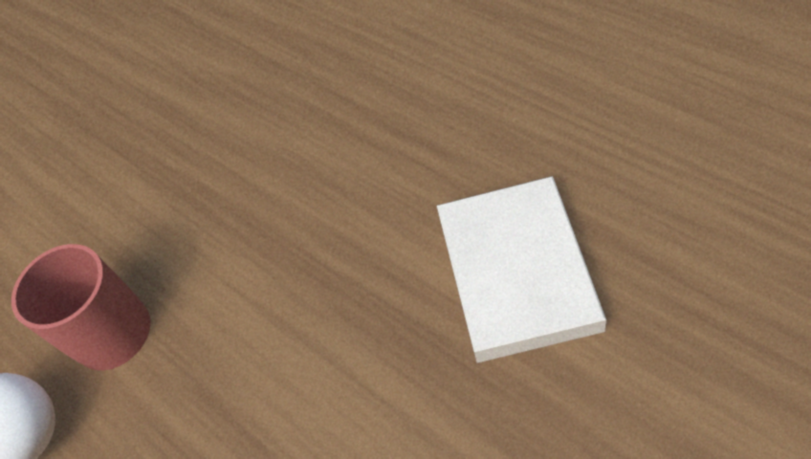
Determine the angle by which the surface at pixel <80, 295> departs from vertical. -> 2°
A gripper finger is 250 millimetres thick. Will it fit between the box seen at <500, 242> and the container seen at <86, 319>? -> nope
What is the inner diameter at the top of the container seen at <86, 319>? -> 34 millimetres
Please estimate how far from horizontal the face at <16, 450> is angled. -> 77°
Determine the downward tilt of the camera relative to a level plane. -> 56°
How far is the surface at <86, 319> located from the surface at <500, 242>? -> 164 millimetres
